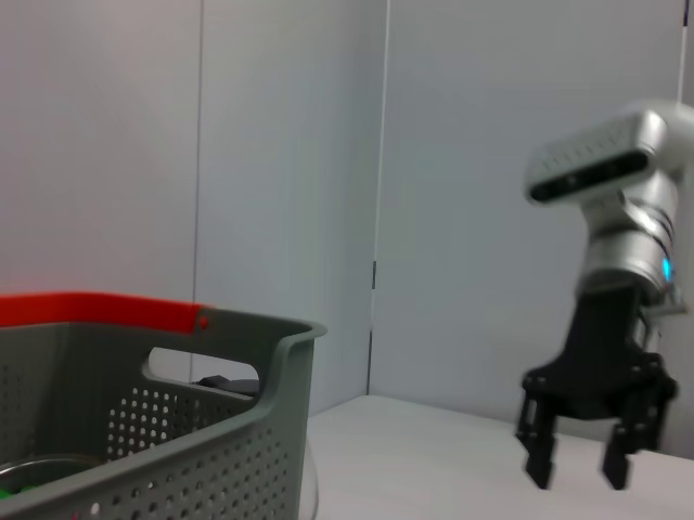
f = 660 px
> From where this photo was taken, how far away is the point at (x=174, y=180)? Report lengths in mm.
Roughly 638 mm.
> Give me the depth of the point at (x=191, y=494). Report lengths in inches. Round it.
About 13 in.
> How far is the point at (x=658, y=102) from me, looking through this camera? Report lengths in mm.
The depth is 820 mm.
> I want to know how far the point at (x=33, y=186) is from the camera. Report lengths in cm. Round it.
51 cm, roughly.
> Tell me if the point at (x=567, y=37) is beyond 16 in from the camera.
Yes.
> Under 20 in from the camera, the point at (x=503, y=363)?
No.
